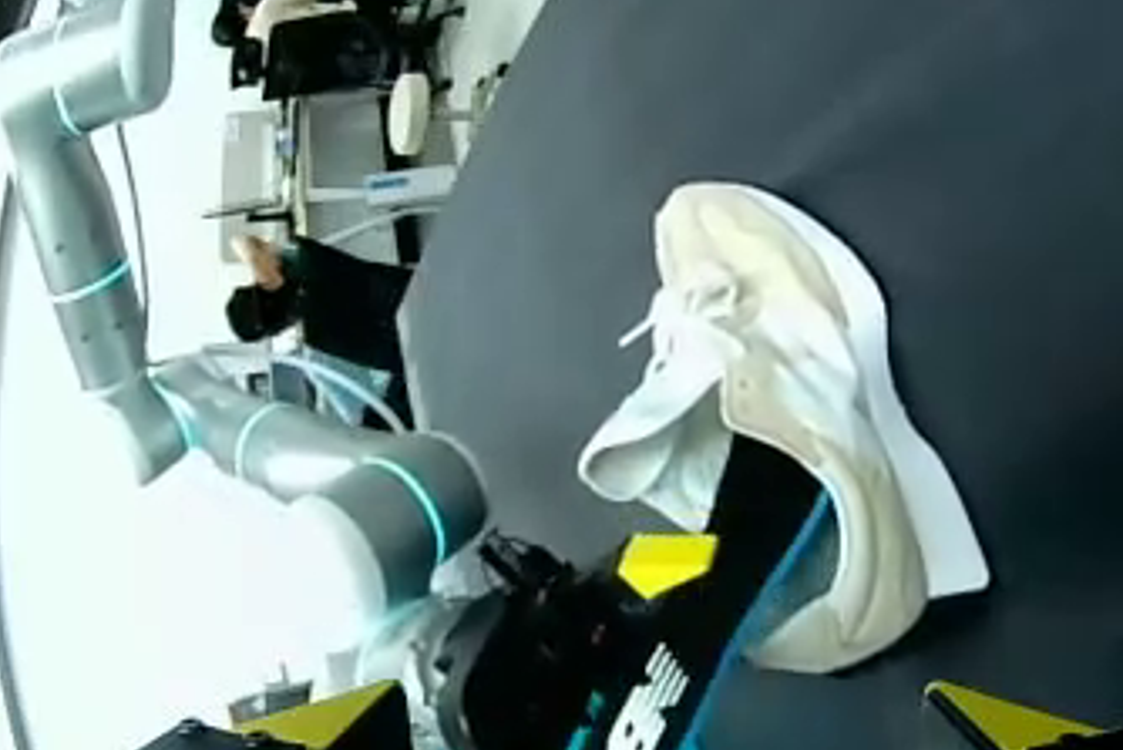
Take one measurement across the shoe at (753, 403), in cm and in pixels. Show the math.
True size ≈ 20.1 cm
Edges: (654, 300), (936, 594)
Size in pixels = √((936 - 654)² + (594 - 300)²) = 407 px
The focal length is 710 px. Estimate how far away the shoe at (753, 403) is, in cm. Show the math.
Distance from the camera = focal length · true size / size in pixels = 710 · 20.1 / 407 = 35.1 cm
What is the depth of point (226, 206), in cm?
304.3
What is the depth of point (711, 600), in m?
0.28
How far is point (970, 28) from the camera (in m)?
0.28
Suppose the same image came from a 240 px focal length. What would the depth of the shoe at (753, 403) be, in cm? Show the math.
Distance from the camera = focal length · true size / size in pixels = 240 · 20.1 / 407 = 11.9 cm
